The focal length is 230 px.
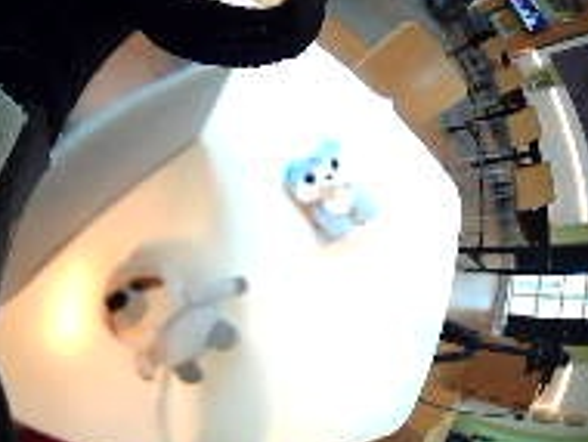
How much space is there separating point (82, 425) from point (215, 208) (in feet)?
1.108

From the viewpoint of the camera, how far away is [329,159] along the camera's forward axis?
1.018 ft

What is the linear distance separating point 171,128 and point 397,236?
0.425m

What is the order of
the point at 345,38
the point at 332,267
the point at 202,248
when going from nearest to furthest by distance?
the point at 202,248 < the point at 332,267 < the point at 345,38

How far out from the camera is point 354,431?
0.371 meters

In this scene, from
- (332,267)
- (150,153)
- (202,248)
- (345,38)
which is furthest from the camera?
(345,38)

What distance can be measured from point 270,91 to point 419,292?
1.619 feet

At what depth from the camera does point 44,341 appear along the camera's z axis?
0.140 meters

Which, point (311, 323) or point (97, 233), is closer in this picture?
point (97, 233)

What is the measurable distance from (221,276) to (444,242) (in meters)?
0.558

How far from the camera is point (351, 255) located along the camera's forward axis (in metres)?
0.382

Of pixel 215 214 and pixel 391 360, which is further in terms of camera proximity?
pixel 391 360

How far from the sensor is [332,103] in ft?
1.297

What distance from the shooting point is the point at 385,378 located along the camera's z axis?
419mm

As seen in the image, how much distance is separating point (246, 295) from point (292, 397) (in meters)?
0.193

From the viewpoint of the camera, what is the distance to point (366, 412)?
15.35 inches

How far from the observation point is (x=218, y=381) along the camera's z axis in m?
0.250

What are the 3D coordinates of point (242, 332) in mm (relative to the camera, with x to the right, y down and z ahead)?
(-63, 144, 276)

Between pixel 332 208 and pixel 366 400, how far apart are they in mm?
397

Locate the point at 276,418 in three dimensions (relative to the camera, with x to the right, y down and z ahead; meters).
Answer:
(-0.013, 0.308, 0.289)

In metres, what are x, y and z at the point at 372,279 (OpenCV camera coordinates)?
(0.143, 0.102, 0.406)

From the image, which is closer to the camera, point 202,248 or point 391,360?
point 202,248

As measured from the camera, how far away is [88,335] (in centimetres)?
17.3
